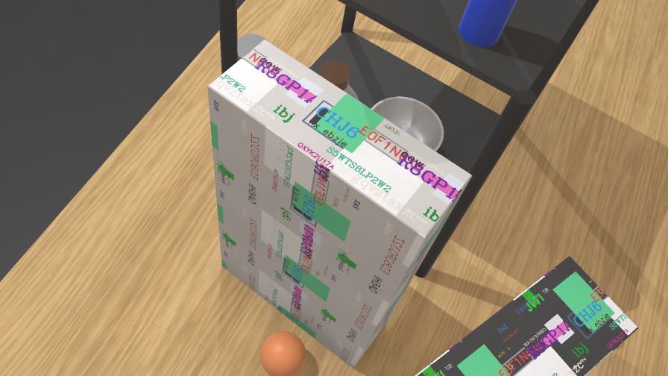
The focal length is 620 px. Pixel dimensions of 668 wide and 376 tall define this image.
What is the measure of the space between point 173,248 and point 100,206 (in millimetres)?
93

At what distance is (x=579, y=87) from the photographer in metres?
0.827

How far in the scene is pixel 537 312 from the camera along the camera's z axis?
35.2 centimetres

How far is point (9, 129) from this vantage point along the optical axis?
5.409ft

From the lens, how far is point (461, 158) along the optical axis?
0.733m

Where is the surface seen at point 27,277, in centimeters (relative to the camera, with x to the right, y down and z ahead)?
(-29.9, 8.8, 60.2)

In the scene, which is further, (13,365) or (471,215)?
(471,215)

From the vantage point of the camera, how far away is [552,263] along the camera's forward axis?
68.2 cm

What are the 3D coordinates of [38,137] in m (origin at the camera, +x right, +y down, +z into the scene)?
(-0.791, -0.135, 1.646)

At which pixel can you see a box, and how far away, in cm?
[321, 198], 40.0 cm

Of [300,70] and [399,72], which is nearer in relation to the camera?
[300,70]

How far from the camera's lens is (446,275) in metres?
0.658

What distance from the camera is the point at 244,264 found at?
0.583 metres

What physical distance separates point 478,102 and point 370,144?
437 mm

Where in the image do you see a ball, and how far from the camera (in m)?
(282,354), 0.551 m

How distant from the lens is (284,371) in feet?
1.814

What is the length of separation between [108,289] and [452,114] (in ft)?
1.464

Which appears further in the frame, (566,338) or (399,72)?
(399,72)

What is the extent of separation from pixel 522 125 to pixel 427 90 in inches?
5.03
